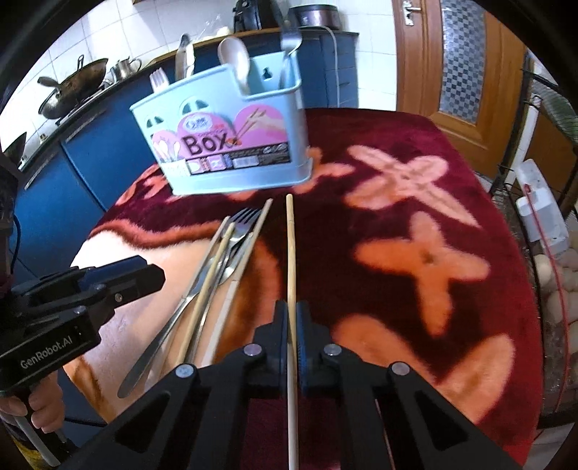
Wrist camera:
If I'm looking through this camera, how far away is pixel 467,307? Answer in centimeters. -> 11.3
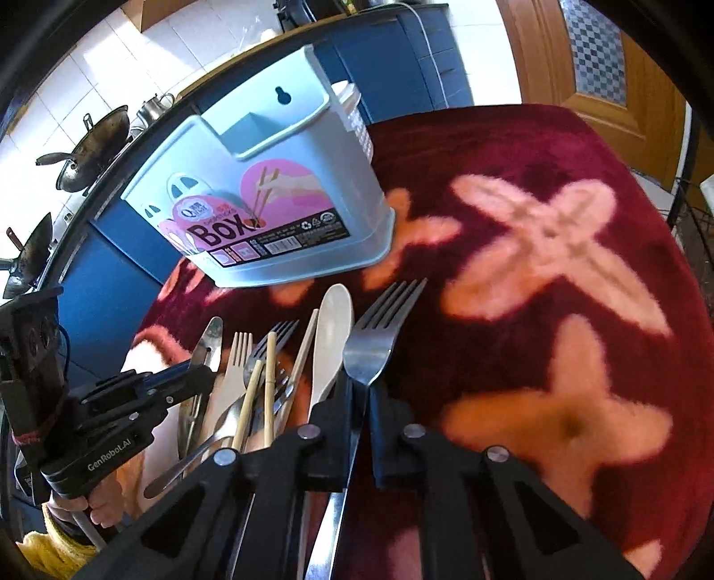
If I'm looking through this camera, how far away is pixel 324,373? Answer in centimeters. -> 13.3
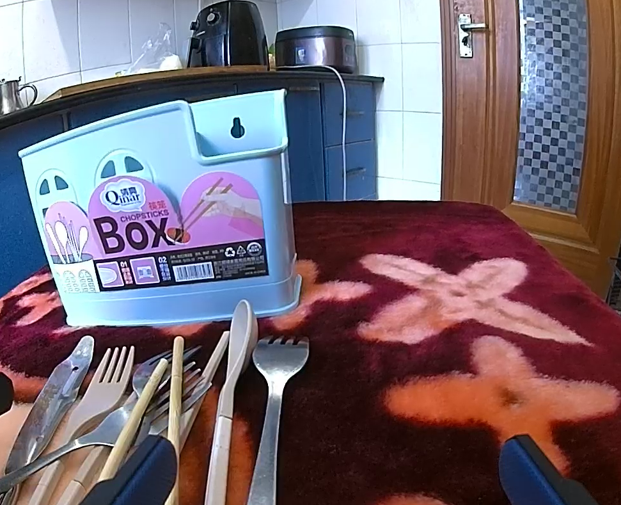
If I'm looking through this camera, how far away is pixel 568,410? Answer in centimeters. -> 13.3
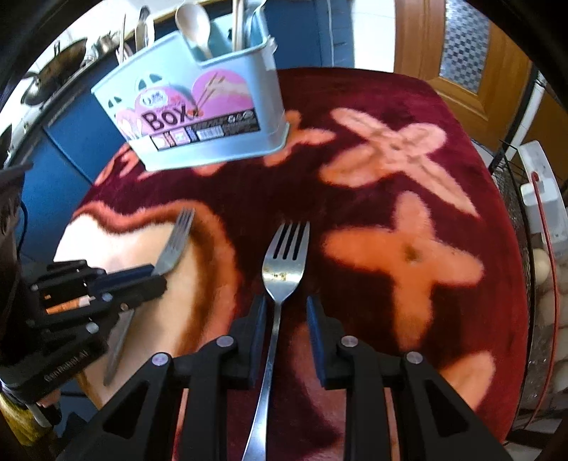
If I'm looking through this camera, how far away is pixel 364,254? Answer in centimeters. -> 12.6
